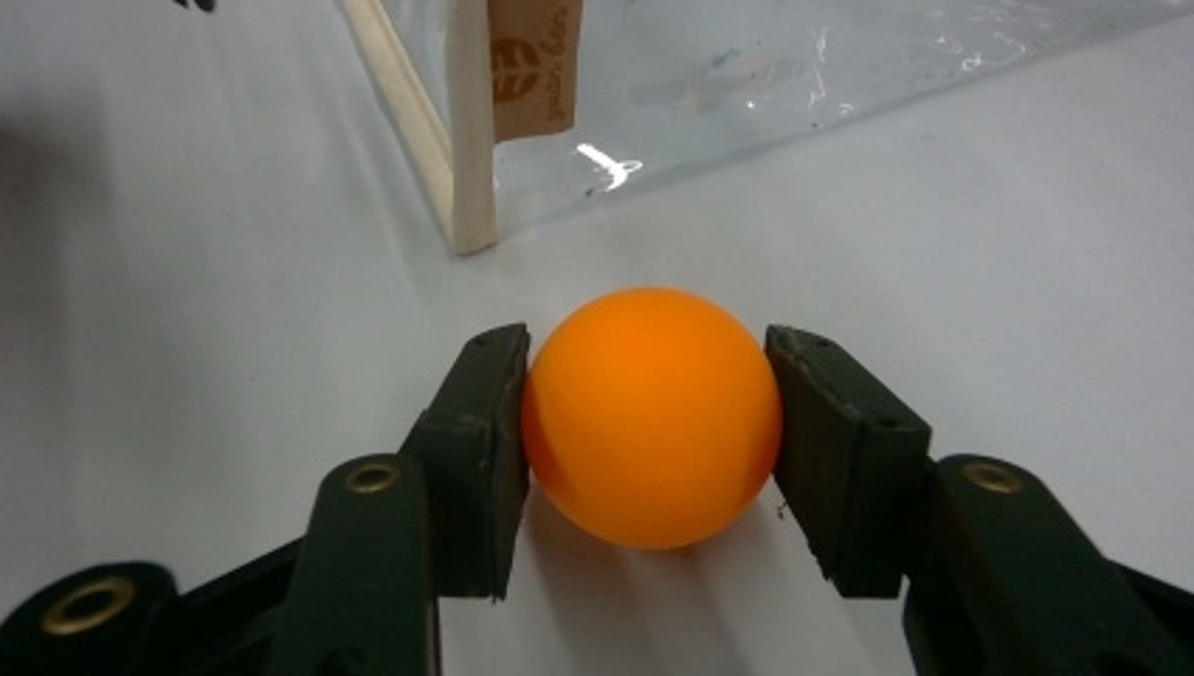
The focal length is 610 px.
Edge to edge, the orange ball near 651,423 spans 3.2 centimeters.
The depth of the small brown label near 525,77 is 11.0 centimeters.
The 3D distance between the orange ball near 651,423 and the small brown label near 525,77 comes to 7.2 centimeters.
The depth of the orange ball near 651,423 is 6.9 centimeters.
